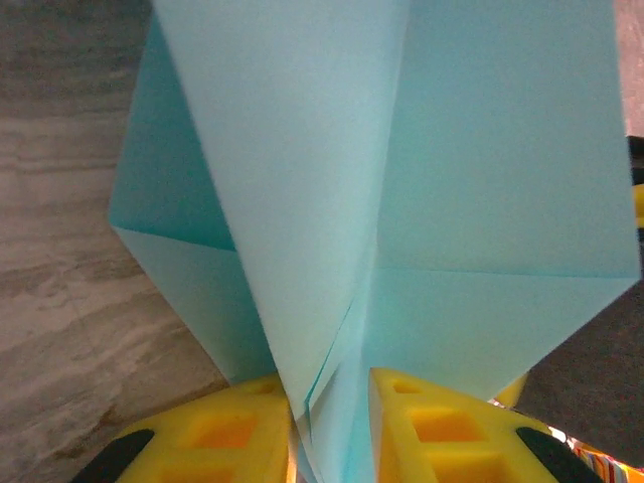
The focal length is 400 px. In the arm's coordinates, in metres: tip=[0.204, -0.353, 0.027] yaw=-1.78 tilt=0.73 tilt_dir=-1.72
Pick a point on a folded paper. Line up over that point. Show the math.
Folded paper: at (332, 201)
Going straight down, the gripper lands at: (332, 390)
Gap right in the image ≈ -0.004 m
Gap up in the image ≈ 0.048 m
Image right, in the arm's axes = (cos(yaw), sin(yaw)) = (cos(-1.78), sin(-1.78)) = (-0.208, -0.978)
Image up, in the arm's axes = (-sin(yaw), cos(yaw)) = (0.978, -0.208)
Move = gap right · image right + gap up · image up = -0.004 · (-0.208, -0.978) + 0.048 · (0.978, -0.208) = (0.048, -0.006) m
New position = tip + move = (0.204, -0.353) + (0.048, -0.006) = (0.252, -0.359) m
Length of the move = √(0.048² + (-0.006)²) = 0.048 m
Lined up before moving (within 0.02 m)? 0.048 ≥ 0.02, so no
